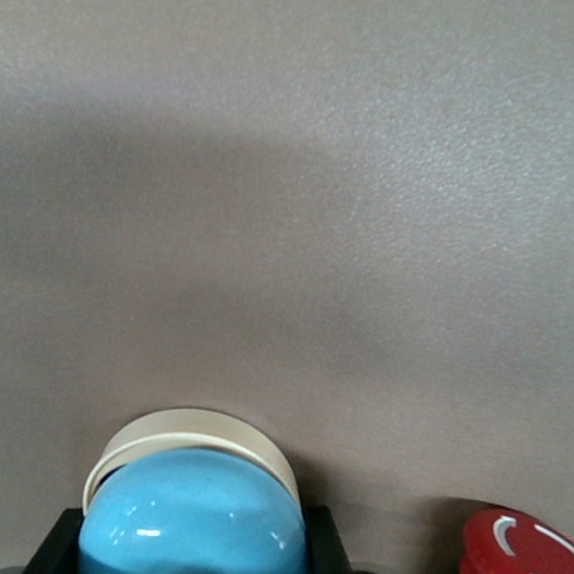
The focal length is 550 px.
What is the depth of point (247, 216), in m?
0.134
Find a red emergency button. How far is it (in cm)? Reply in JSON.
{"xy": [521, 559], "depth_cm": 13.3}
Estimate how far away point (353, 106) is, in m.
0.126
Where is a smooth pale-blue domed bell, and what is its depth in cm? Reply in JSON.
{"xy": [192, 545], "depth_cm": 12.0}
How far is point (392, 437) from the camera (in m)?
0.149
